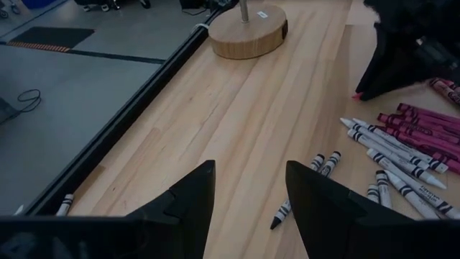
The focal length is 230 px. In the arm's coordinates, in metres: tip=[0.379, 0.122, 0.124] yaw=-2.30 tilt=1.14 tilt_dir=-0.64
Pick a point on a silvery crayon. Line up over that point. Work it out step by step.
Silvery crayon: pixel (372, 190)
Where the gripper would land: (272, 256)
Gap right in the image ≈ 0.096 m
Gap up in the image ≈ 0.046 m
Image right, in the arm's axes = (cos(yaw), sin(yaw)) = (cos(-2.30), sin(-2.30)) = (-0.666, -0.746)
Image up, in the arm's axes = (-sin(yaw), cos(yaw)) = (0.746, -0.666)
Move = gap right · image right + gap up · image up = 0.096 · (-0.666, -0.746) + 0.046 · (0.746, -0.666) = (-0.030, -0.102) m
Goal = tip + move = (0.379, 0.122) + (-0.030, -0.102) = (0.349, 0.020) m
Length of the move = √((-0.030)² + (-0.102)²) = 0.106 m
Already lined up (within 0.02 m)? 0.106 ≥ 0.02, so no
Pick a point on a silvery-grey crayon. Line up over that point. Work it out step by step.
Silvery-grey crayon: pixel (422, 207)
Where the gripper would land: (272, 256)
Gap right in the image ≈ 0.128 m
Gap up in the image ≈ 0.027 m
Image right, in the arm's axes = (cos(yaw), sin(yaw)) = (cos(-2.30), sin(-2.30)) = (-0.666, -0.746)
Image up, in the arm's axes = (-sin(yaw), cos(yaw)) = (0.746, -0.666)
Move = gap right · image right + gap up · image up = 0.128 · (-0.666, -0.746) + 0.027 · (0.746, -0.666) = (-0.065, -0.113) m
Goal = tip + move = (0.379, 0.122) + (-0.065, -0.113) = (0.314, 0.009) m
Length of the move = √((-0.065)² + (-0.113)²) = 0.130 m
Already lined up (within 0.02 m)? 0.130 ≥ 0.02, so no
